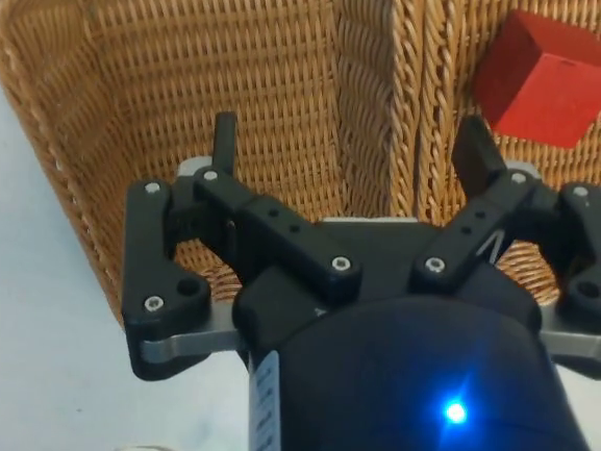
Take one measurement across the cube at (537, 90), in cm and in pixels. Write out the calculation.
True size: about 6.5 cm
Endpoints: (525, 139), (555, 20)
Size in pixels = sqrt((555 - 525)^2 + (139 - 20)^2) = 123 px
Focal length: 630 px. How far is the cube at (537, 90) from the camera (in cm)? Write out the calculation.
Depth = focal length * true size / size in pixels = 630 * 6.5 / 123 = 33.3 cm
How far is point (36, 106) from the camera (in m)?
0.309
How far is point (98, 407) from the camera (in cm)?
63.2
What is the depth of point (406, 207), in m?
0.374
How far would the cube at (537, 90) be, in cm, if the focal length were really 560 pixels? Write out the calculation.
Depth = focal length * true size / size in pixels = 560 * 6.5 / 123 = 29.6 cm
